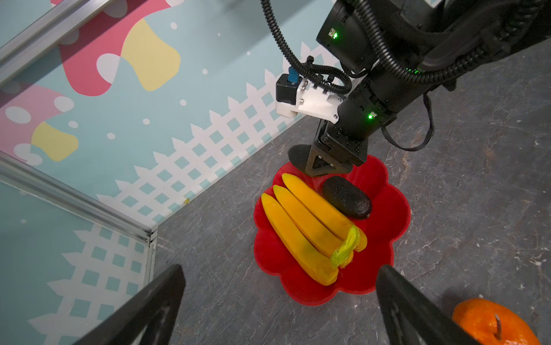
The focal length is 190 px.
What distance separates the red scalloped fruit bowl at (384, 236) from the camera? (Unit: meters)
0.266
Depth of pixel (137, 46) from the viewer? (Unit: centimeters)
39.3
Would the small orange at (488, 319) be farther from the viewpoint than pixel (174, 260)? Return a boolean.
False
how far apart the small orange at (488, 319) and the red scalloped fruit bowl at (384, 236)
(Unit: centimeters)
10.9
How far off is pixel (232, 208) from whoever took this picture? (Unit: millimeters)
482
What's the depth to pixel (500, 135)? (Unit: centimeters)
31.3
